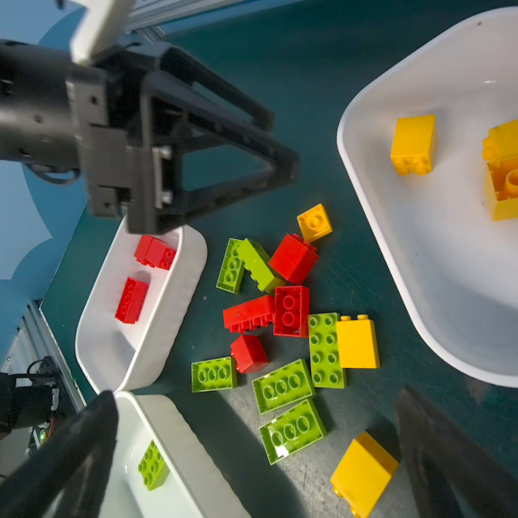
1. Does a 8.2 cm opening suffice to grasp the yellow brick at (x=355, y=331) across its width? Yes or no?
Yes
2. For this image, determine the depth of the lime green lego at (x=295, y=430). I need it in centimetres. Answer in a sentence.
The distance between the lens and the lime green lego at (x=295, y=430) is 27.7 cm.
3. In terms of depth, which comes first from the camera: the yellow lego at (x=367, y=468) or the yellow brick at (x=355, y=331)? Answer in a sentence.
Between the yellow lego at (x=367, y=468) and the yellow brick at (x=355, y=331), the one more in the foreground is the yellow lego.
